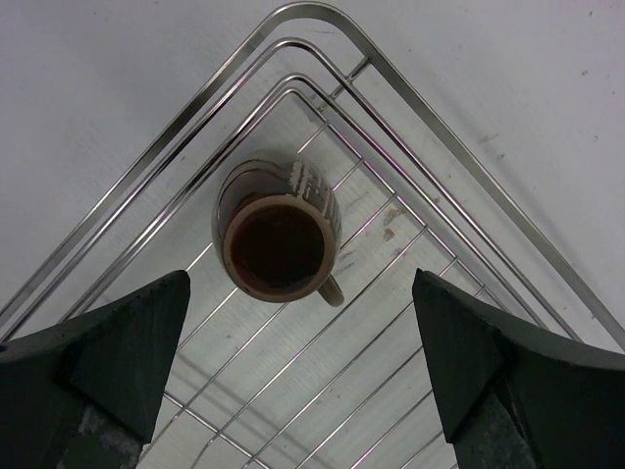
Find the distance between the spot at pixel (45,437) and the camera. [centimeters] -> 7.2
Can you tell how far the spot at pixel (253,331) is from the camera in centimeters? -> 26.7
Which of the spot at pixel (493,389) and the spot at pixel (390,222) is at the greater distance from the camera? -> spot at pixel (390,222)
